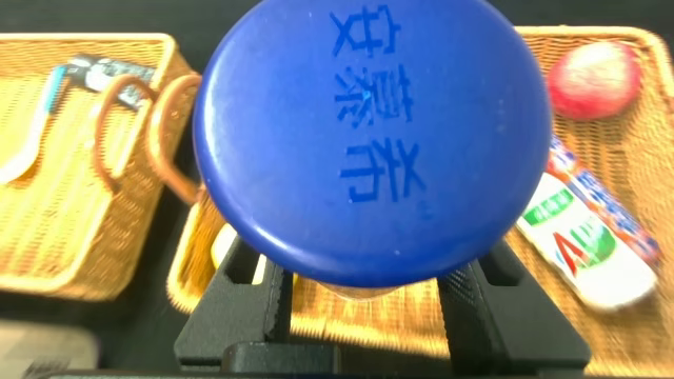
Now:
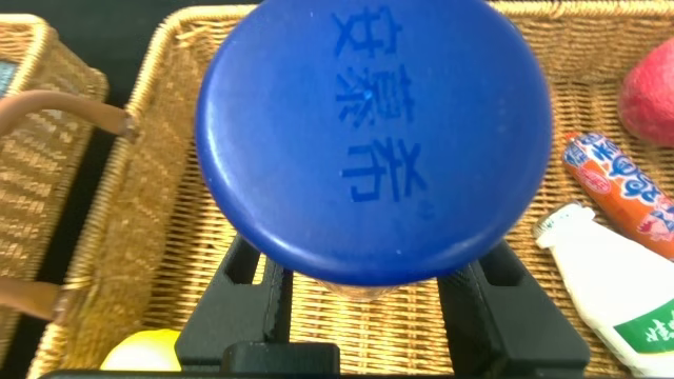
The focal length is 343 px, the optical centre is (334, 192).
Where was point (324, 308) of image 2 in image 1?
hidden
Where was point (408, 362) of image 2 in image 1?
hidden
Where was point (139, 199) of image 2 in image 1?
hidden
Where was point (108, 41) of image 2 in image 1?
[201, 51]
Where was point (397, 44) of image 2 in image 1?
moved
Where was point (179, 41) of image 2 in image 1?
hidden
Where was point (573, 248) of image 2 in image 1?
hidden
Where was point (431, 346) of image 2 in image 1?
hidden
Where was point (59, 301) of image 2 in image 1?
[199, 194]
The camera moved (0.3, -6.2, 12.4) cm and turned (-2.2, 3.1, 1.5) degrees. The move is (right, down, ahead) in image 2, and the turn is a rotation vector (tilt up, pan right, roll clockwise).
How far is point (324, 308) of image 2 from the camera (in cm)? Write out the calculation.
Same point in image 1: hidden, so can't triangulate
Estimated depth ~ 22.2 cm
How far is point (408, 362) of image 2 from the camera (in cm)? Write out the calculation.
Same point in image 1: hidden, so can't triangulate
Estimated depth ~ 20.7 cm
